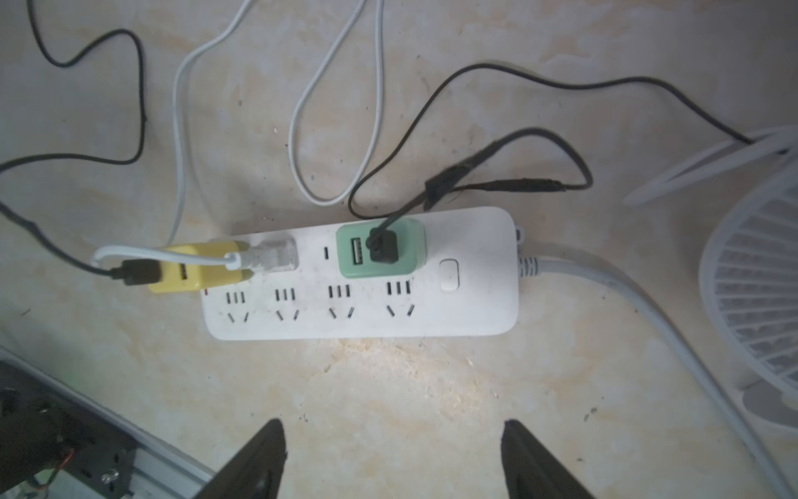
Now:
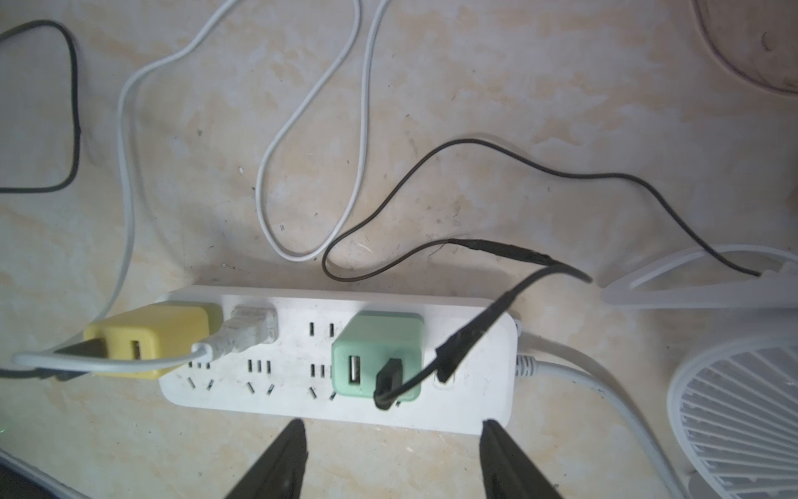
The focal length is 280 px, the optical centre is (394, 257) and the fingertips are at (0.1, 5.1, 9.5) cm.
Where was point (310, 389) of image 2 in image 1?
[330, 309]
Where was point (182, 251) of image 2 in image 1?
[230, 210]
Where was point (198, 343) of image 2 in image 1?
[230, 252]
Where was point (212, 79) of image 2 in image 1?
[248, 54]
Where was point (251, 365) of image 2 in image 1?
[278, 295]
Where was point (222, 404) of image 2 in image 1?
[258, 334]
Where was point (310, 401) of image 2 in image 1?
[331, 321]
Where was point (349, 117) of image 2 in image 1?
[366, 66]
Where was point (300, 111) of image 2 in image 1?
[323, 68]
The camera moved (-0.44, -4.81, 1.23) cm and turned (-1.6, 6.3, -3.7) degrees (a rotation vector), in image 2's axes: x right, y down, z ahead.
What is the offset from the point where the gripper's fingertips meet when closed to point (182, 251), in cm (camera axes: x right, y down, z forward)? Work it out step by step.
In image 1: (230, 210)
Lens distortion: small
With the camera's turn undone = (230, 210) rotated by (1.6, -6.3, 3.7) degrees = (189, 186)
Shift in y = 186 - 251 = -65 px
Pixels from centre = 186 - 257 = -71 px
Depth = (focal length * move down - pixels from centre * move ahead) / shift = (280 * (-4.81) - (-71) * 1.23) / (-65) = (-1346.8 - (-87.33)) / (-65) = -1259.47 / (-65) = 19.4 cm
Right of the camera = (x - centre x) * depth / focal length = (182 - 394) * 19.4 / 280 = -14.7 cm
Down from the camera = (y - centre y) * depth / focal length = (251 - 257) * 19.4 / 280 = -0.4 cm
Offset = (right, down, depth) - fingertips = (-14.7, -0.4, 19.4) - (0.1, 5.1, 9.5) = (-14.8, -5.5, 9.9) cm
If I closed now, would that point be between the fingertips? no
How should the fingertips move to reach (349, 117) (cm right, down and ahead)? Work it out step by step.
In image 1: (366, 66)
Lens distortion: small, but non-square pixels can throw off triangulation
Estimated depth: about 17.5 cm
Right of the camera: about -2.8 cm
Down from the camera: about -8.2 cm
Offset = (right, down, depth) - fingertips = (-2.8, -8.2, 17.5) - (0.1, 5.1, 9.5) = (-2.9, -13.3, 8.0) cm
If I closed now, would that point be between the fingertips? no
